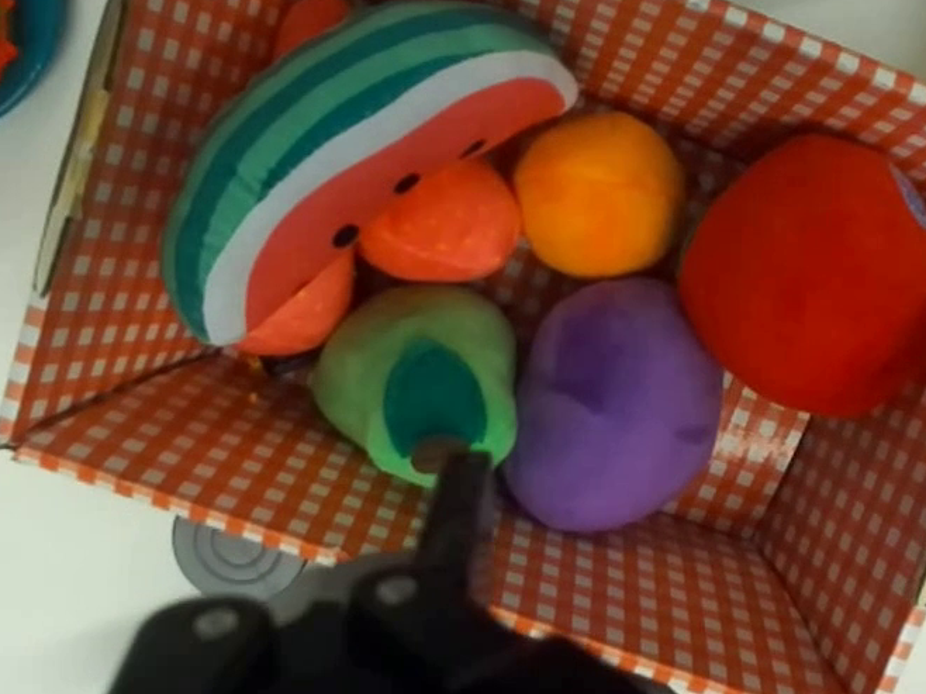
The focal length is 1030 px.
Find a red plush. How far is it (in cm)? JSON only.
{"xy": [819, 275], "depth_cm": 28.1}
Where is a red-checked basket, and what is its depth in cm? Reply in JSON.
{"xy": [870, 549], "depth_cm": 31.7}
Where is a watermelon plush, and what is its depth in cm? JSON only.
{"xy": [365, 154], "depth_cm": 26.4}
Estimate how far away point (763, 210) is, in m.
0.29
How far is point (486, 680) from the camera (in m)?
0.09
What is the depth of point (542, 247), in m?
0.33
